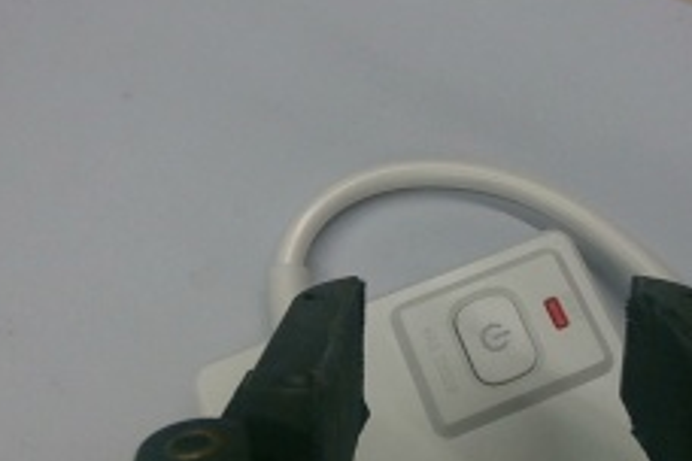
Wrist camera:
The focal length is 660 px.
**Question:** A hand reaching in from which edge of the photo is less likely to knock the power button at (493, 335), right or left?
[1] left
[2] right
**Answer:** [1] left

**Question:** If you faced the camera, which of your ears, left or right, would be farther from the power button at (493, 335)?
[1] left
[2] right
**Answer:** [2] right

